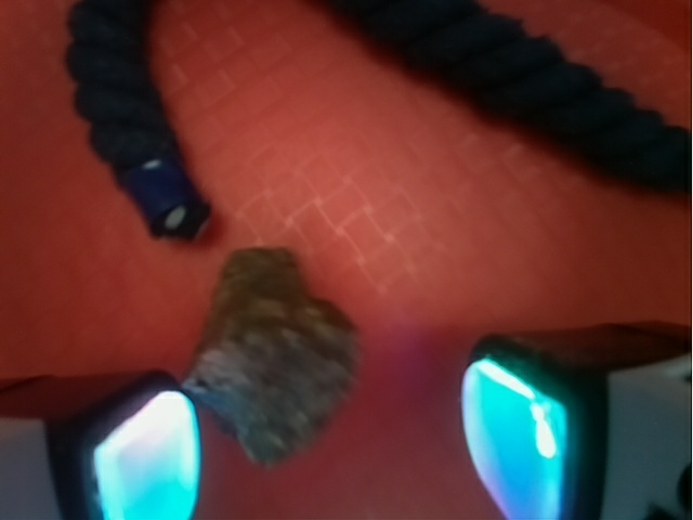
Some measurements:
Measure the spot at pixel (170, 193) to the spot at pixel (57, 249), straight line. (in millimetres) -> Around 40 millimeters.
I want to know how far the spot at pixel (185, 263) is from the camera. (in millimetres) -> Estimated at 83 millimeters.
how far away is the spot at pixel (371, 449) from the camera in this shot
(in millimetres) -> I'd estimate 84 millimeters.
